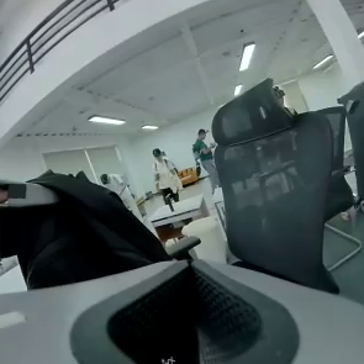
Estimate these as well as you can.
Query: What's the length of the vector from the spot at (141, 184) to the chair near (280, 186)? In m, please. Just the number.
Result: 5.76
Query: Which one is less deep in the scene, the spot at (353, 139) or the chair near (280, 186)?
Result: chair near (280, 186)
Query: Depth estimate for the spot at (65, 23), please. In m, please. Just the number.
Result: 1.86
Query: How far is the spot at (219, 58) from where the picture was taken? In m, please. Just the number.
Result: 3.13
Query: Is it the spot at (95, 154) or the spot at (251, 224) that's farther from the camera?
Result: spot at (95, 154)
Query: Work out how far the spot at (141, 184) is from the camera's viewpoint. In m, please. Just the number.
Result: 6.06
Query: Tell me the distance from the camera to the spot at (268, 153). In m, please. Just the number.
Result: 0.56
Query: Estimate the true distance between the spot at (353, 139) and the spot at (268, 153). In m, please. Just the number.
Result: 1.31
